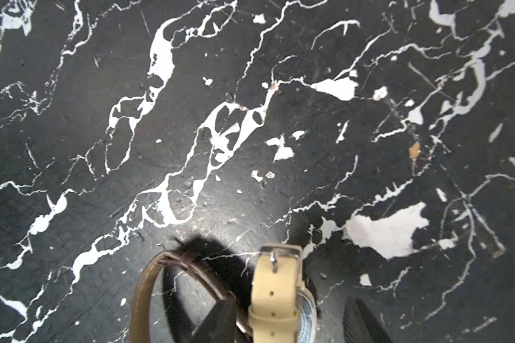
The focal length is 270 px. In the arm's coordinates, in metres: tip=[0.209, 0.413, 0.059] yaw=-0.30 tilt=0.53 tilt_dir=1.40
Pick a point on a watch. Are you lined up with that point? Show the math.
Watch: pixel (275, 332)
Going straight down, the gripper lands at: (294, 312)
Error right in the picture: about -0.006 m
Error up in the picture: about -0.004 m
Picture right, in the arm's axes = (cos(yaw), sin(yaw)) = (cos(-0.30), sin(-0.30)) = (0.955, -0.296)
Picture up, in the arm's axes = (-sin(yaw), cos(yaw)) = (0.296, 0.955)
Move = error right * picture right + error up * picture up = -0.006 * (0.955, -0.296) + (-0.004) * (0.296, 0.955) = (-0.007, -0.002) m
New position = tip + move = (0.209, 0.413) + (-0.007, -0.002) = (0.202, 0.411) m
Length of the move = sqrt((-0.007)^2 + (-0.002)^2) = 0.007 m
Lined up (within 0.02 m)? 0.007 < 0.02, so yes
